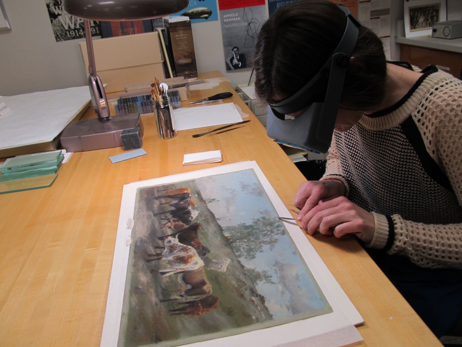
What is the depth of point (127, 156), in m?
1.161
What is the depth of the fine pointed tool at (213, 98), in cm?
160.1
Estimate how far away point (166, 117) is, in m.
1.248
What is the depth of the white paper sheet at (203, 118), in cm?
142.5
